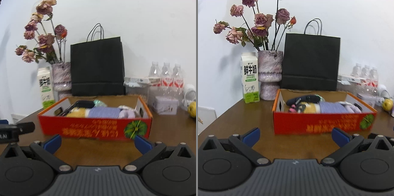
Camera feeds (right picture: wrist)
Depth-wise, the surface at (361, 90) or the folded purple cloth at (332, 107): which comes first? The folded purple cloth at (332, 107)
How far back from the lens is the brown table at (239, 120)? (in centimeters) 35.1 cm
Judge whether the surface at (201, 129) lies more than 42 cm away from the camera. Yes
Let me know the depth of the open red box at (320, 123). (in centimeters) 29.3 cm
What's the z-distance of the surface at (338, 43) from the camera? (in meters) 0.443 m
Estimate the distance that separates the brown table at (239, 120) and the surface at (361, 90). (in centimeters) 63.3 cm
